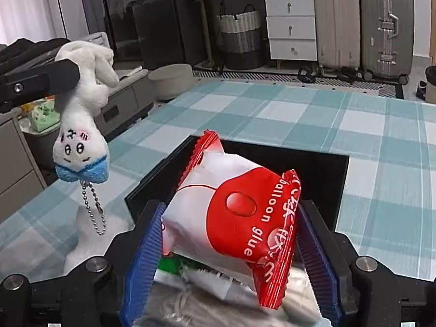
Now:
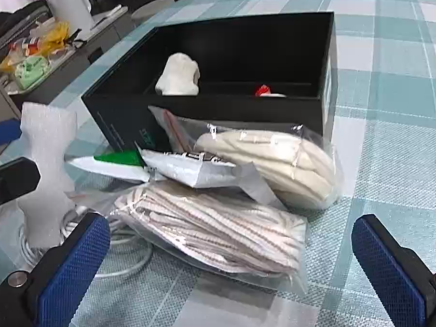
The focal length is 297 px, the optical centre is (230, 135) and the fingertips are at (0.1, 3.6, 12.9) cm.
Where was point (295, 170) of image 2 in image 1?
[303, 299]
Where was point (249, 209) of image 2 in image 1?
[263, 320]
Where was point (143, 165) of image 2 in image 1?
[179, 274]
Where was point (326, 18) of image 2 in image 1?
[343, 161]
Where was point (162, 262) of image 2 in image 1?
out of view
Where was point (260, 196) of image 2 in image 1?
[273, 313]
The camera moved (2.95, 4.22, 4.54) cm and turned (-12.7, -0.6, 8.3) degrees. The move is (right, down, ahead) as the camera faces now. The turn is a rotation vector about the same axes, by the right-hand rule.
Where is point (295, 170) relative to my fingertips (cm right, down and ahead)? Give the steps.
Same point in image 1: (303, 299)
Lens distortion: too large to triangulate
Estimated depth: about 14.0 cm
Right of the camera = (x - centre x) * depth / focal length = (295 - 230) * 14.0 / 297 = 3.1 cm
Down from the camera = (y - centre y) * depth / focal length = (170 - 135) * 14.0 / 297 = 1.6 cm
Offset = (right, down, depth) - fingertips = (3.1, 1.6, 14.0) - (0.1, 3.6, 12.9) = (3.0, -2.0, 1.1) cm
Between the fingers? no
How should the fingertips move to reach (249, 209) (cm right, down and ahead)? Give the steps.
Same point in image 1: (263, 320)
Lens distortion: too large to triangulate
Estimated depth: about 14.1 cm
Right of the camera = (x - centre x) * depth / focal length = (249 - 230) * 14.1 / 297 = 0.9 cm
Down from the camera = (y - centre y) * depth / focal length = (209 - 135) * 14.1 / 297 = 3.5 cm
Offset = (right, down, depth) - fingertips = (0.9, 3.5, 14.1) - (0.1, 3.6, 12.9) = (0.8, -0.1, 1.2) cm
Between the fingers? maybe
